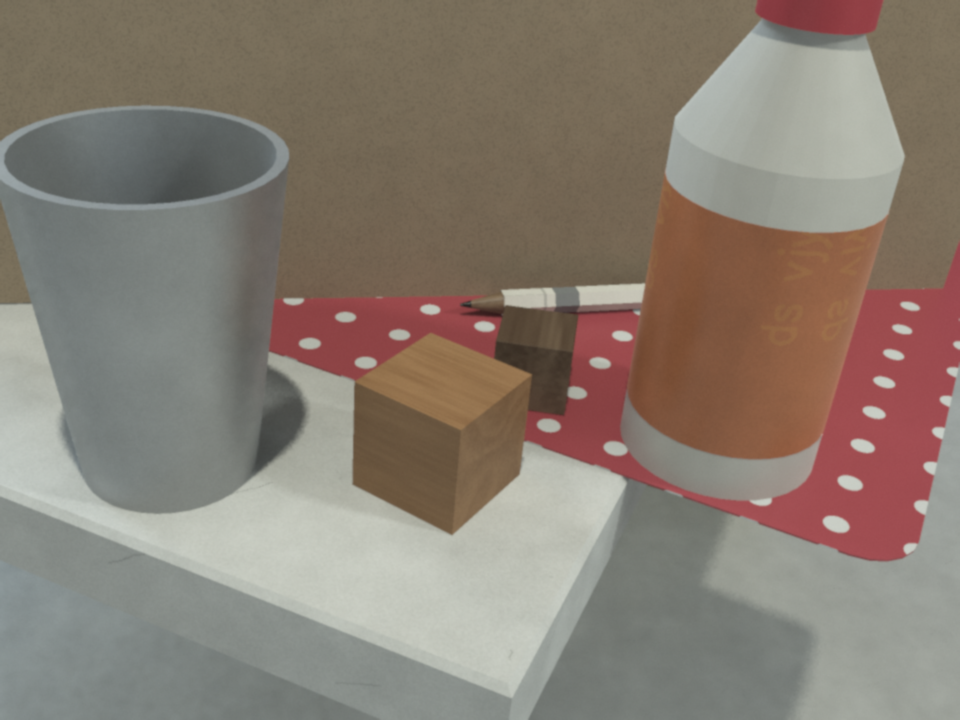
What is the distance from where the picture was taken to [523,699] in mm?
262

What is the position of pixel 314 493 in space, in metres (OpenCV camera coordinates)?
(-0.047, 0.038, 0.302)

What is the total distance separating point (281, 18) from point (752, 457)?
200 millimetres

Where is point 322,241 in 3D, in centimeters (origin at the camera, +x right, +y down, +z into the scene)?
(-5.7, -4.3, 38.7)

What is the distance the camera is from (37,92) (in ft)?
1.122

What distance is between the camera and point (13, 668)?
1118mm

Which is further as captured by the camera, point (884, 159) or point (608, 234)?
point (608, 234)

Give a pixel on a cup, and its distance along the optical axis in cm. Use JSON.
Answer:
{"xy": [152, 290], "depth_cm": 24.6}

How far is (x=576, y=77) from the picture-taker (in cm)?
37.1

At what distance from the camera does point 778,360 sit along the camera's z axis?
11.37 inches

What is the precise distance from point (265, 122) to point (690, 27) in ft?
0.487

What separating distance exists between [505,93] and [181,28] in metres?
0.108

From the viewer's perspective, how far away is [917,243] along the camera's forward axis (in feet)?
1.422

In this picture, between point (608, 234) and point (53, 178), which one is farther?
point (608, 234)

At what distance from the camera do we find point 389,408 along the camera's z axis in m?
0.285

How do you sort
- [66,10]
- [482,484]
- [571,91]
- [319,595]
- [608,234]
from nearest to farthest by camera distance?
[319,595]
[482,484]
[66,10]
[571,91]
[608,234]

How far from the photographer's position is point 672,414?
12.13 inches

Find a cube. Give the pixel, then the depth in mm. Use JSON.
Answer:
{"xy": [539, 352], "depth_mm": 334}

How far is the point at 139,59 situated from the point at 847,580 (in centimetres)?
120.1
